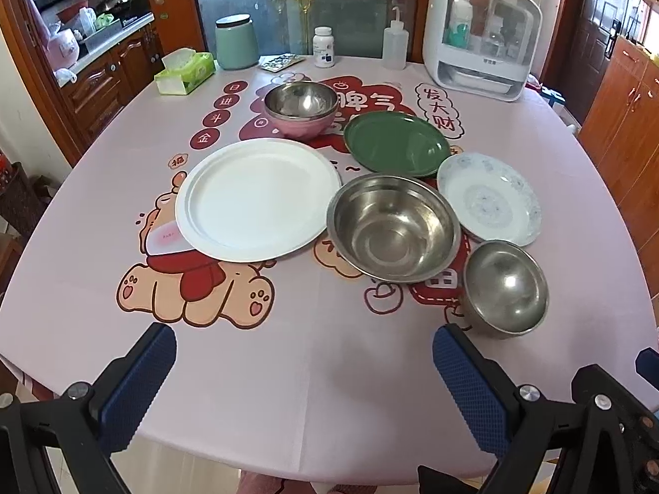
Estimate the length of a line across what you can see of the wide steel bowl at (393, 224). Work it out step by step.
True size ~ 15.2 cm
Edge pixels: (331, 198), (455, 257)
Size in pixels = sqrt((455 - 331)**2 + (257 - 198)**2) = 137 px
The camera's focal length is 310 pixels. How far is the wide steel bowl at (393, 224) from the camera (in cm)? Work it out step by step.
Depth = focal length * true size / size in pixels = 310 * 15.2 / 137 = 34.4 cm
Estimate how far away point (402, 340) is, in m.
0.298
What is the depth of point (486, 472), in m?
0.200
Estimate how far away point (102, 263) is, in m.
0.374
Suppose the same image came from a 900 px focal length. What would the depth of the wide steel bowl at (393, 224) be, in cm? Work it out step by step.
Depth = focal length * true size / size in pixels = 900 * 15.2 / 137 = 99.9 cm
